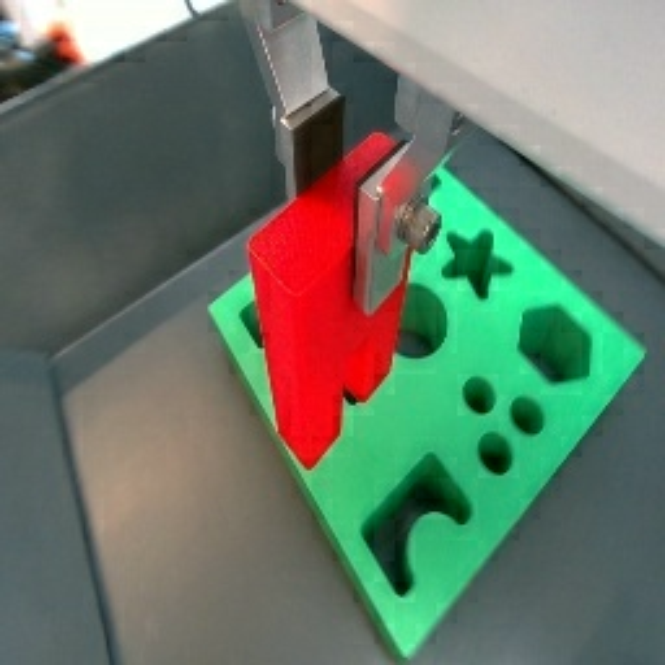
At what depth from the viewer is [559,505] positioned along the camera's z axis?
29.0 centimetres

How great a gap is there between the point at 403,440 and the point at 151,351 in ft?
0.77

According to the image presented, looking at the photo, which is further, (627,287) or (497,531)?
(627,287)

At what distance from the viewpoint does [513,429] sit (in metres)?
0.26

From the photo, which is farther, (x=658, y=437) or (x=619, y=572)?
(x=658, y=437)

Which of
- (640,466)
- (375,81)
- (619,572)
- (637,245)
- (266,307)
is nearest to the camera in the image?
(266,307)

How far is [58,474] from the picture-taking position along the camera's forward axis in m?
0.31

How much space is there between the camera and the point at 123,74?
0.32 metres

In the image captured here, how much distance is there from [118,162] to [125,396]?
5.87 inches

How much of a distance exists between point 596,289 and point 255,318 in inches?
12.08

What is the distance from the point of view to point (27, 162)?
30.6 cm

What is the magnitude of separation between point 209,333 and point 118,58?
180 millimetres

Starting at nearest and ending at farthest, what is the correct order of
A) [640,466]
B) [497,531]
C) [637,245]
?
[497,531]
[640,466]
[637,245]

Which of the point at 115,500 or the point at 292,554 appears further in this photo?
the point at 115,500

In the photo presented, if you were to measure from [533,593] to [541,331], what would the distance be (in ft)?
0.48

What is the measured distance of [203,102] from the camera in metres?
0.35

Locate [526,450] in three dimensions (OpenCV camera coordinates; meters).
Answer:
(0.129, 0.057, 0.258)

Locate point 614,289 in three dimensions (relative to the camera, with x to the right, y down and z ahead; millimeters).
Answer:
(263, -29, 365)

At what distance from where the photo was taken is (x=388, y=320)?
0.19 meters

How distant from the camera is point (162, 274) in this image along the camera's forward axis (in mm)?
397

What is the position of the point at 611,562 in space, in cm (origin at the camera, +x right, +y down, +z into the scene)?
(19.5, 11.8, 27.3)

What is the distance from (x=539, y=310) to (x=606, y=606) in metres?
0.15

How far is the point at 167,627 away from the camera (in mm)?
272
